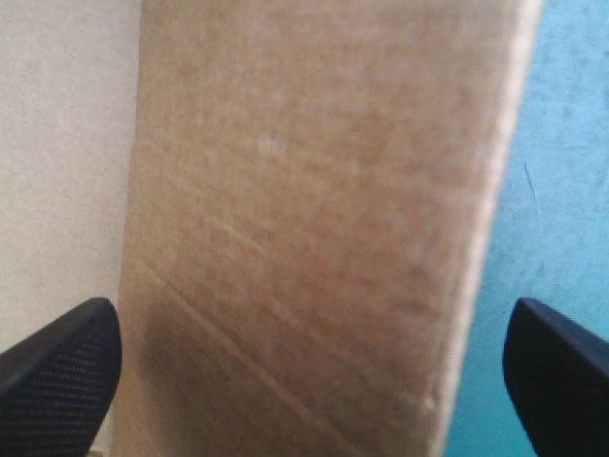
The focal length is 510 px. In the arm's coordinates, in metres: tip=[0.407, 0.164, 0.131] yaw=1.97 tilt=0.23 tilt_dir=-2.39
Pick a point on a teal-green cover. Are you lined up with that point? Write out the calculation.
Teal-green cover: pixel (584, 163)
Going straight down, the gripper lands at: (320, 277)
Gap right in the picture ≈ 0.080 m
Gap up in the picture ≈ 0.040 m
Picture right, in the arm's axes = (cos(yaw), sin(yaw)) = (cos(1.97), sin(1.97)) = (-0.389, 0.921)
Picture up, in the arm's axes = (-sin(yaw), cos(yaw)) = (-0.921, -0.389)
Move = gap right * picture right + gap up * picture up = 0.080 * (-0.389, 0.921) + 0.040 * (-0.921, -0.389) = (-0.068, 0.058) m
Target = tip + move = (0.407, 0.164) + (-0.068, 0.058) = (0.339, 0.222) m
Distance to move = sqrt((-0.068)^2 + 0.058^2) = 0.089 m
Lined up (within 0.02 m)? 0.089 >= 0.02, so no
